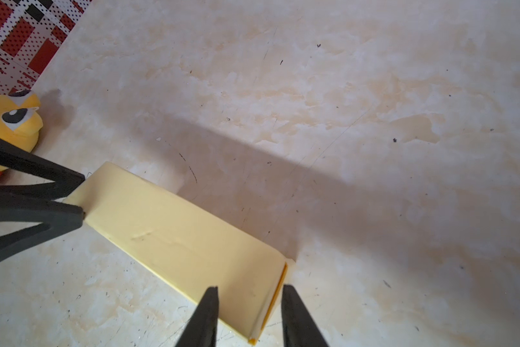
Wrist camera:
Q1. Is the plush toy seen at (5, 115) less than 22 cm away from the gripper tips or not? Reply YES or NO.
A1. NO

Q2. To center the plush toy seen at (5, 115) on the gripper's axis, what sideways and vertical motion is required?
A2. left 33.1 cm and up 2.8 cm

